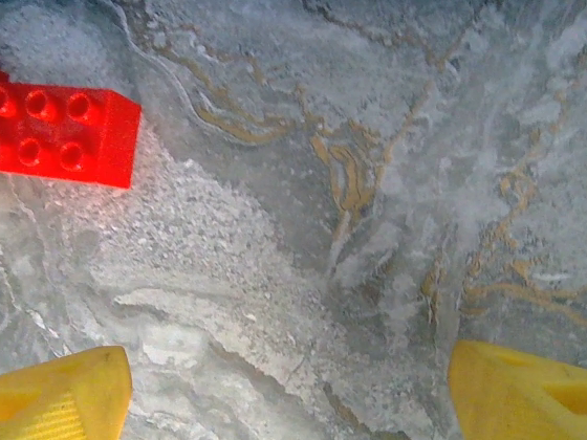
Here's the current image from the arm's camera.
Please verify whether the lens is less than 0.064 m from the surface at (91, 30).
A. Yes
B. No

B

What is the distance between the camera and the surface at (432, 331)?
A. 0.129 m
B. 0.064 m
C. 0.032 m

A

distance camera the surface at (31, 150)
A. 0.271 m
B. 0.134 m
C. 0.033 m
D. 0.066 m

B

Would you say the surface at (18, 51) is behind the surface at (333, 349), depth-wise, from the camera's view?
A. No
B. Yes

B

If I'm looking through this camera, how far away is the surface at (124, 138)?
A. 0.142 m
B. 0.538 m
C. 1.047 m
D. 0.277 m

A

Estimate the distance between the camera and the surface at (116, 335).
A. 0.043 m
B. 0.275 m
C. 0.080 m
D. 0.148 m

D

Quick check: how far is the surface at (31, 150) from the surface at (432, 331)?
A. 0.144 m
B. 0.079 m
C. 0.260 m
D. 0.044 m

A

